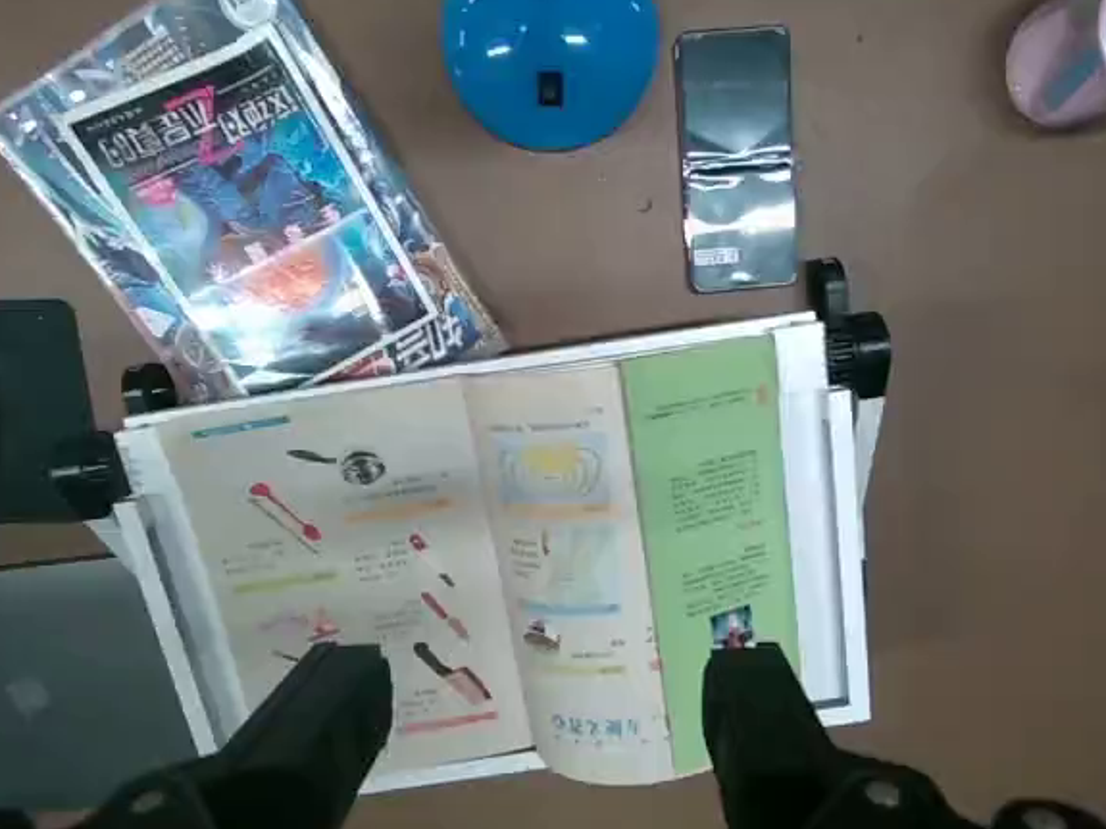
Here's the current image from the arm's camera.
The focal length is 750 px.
1. Is it untrue that the book at 545,533 is not right of the black phone at 733,72?
No
2. Using screen coordinates where y increases downward, is the dy needed to move a cursor from the plastic-sleeved blue booklet at 199,149 to the green page at 703,404 positive or negative?
Positive
3. After mirroring the image horizontally, which of the two has the larger x coordinate, the black phone at 733,72 or the plastic-sleeved blue booklet at 199,149?
The plastic-sleeved blue booklet
4. Suppose a sheet of paper hides the photo's right half. Would most of the plastic-sleeved blue booklet at 199,149 be hidden?
No
